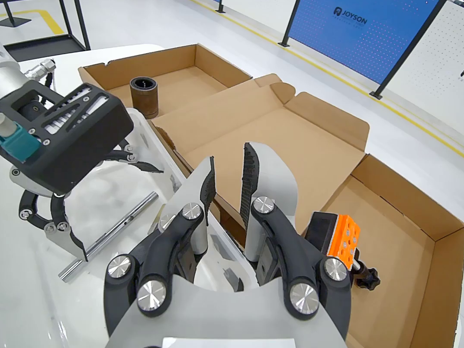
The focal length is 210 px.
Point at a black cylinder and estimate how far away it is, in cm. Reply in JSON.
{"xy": [143, 88], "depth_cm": 40.3}
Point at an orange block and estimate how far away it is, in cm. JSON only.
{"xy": [343, 242], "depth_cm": 24.3}
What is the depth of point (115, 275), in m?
0.067
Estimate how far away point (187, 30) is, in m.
2.478
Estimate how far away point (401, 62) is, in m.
1.977
